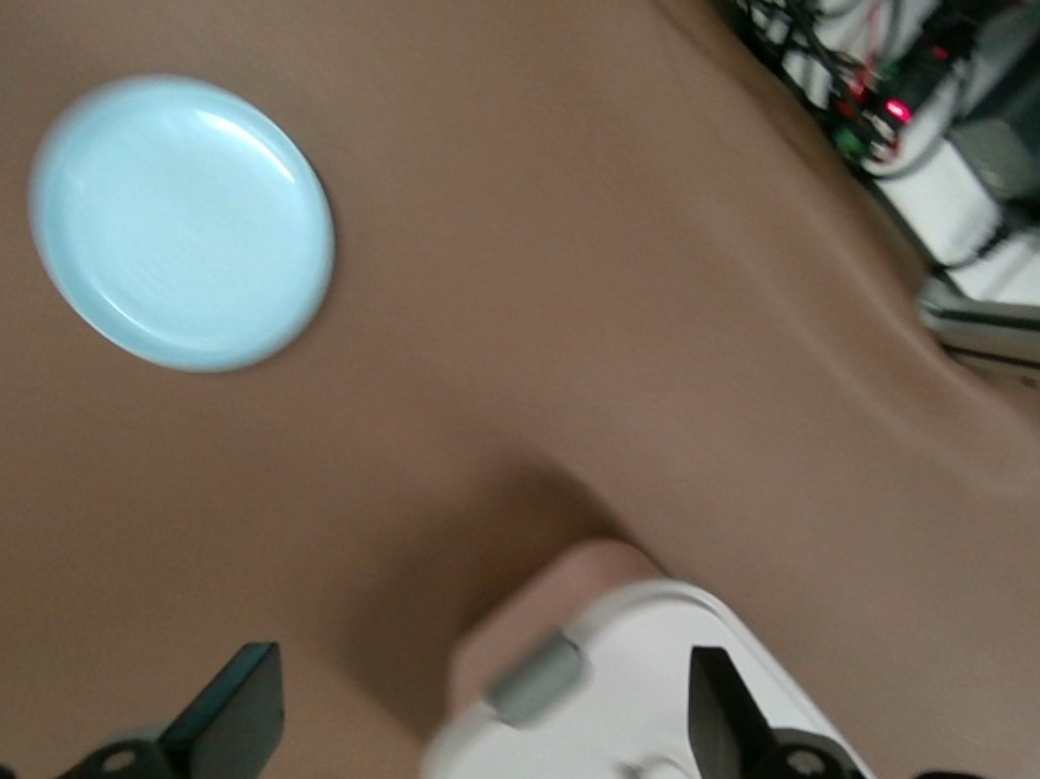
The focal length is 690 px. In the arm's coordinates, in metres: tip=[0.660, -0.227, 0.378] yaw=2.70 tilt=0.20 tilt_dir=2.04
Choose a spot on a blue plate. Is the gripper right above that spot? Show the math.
Blue plate: at (186, 225)
Where the gripper would land: (434, 402)
Gap right in the image ≈ -0.164 m
Gap up in the image ≈ 0.134 m
Image right, in the arm's axes = (cos(yaw), sin(yaw)) = (cos(2.70), sin(2.70)) = (-0.904, 0.427)
Image up, in the arm's axes = (-sin(yaw), cos(yaw)) = (-0.427, -0.904)
Move = gap right · image right + gap up · image up = -0.164 · (-0.904, 0.427) + 0.134 · (-0.427, -0.904) = (0.091, -0.191) m
New position = tip + move = (0.660, -0.227) + (0.091, -0.191) = (0.751, -0.418) m
Distance to move = √(0.091² + (-0.191)²) = 0.212 m
Lined up (within 0.02 m)? 0.212 ≥ 0.02, so no
